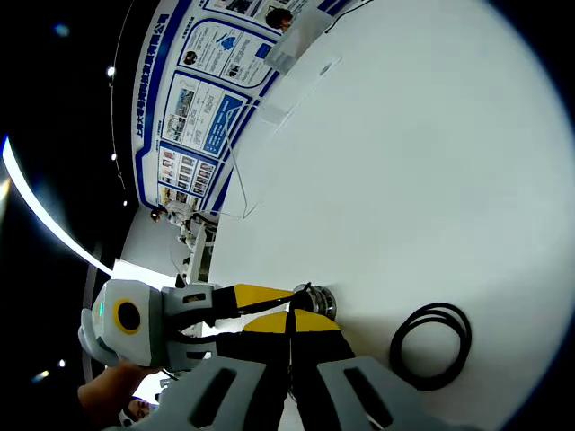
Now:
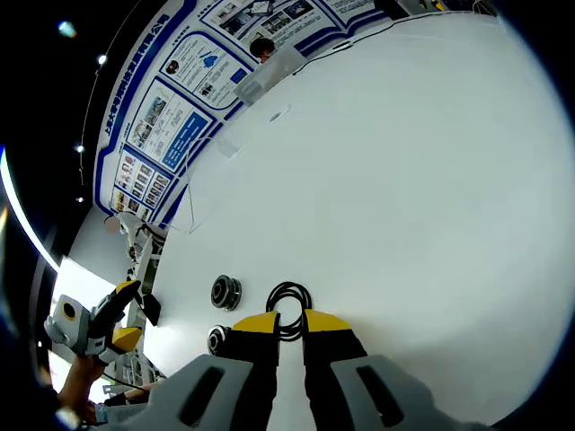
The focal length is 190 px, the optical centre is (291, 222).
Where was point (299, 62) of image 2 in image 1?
[328, 21]
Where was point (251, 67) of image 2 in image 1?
[273, 40]
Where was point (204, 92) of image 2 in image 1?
[231, 74]
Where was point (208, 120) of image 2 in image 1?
[243, 100]
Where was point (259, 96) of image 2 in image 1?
[292, 64]
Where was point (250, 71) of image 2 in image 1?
[274, 43]
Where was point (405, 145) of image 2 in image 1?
out of view
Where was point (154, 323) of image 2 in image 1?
[212, 324]
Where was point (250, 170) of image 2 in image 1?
[312, 130]
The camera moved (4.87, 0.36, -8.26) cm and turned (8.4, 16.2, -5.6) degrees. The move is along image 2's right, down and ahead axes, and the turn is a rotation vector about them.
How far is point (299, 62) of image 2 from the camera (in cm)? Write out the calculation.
Match in image 1: (328, 21)
Lens distortion: too large to triangulate
Estimated depth ≈ 75.6 cm
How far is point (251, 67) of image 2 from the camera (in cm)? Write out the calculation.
Match in image 1: (273, 40)
Lens distortion: too large to triangulate
Estimated depth ≈ 150.8 cm
